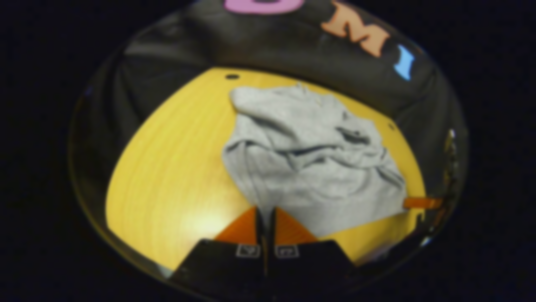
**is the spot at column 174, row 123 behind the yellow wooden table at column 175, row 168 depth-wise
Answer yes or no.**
yes

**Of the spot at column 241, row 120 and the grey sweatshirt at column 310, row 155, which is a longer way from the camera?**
spot at column 241, row 120

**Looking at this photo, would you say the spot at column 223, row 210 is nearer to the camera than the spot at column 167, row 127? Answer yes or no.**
yes

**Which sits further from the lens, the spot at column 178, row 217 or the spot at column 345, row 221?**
spot at column 345, row 221

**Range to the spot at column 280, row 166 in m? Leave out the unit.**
0.205

